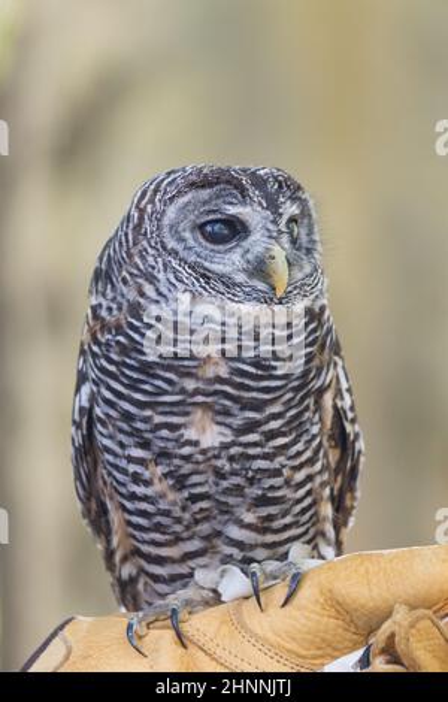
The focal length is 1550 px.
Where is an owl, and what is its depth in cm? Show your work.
Location: (215, 399)
Edge pixels: (202, 605), (220, 171)
Apparent size = √((220 - 202)² + (605 - 171)²) = 434 px
Real size ≈ 25.0 cm
Depth = focal length · real size / apparent size = 1550 · 25.0 / 434 = 89.3 cm
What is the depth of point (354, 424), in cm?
91.0
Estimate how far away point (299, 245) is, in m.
0.873
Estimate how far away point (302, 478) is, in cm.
91.1
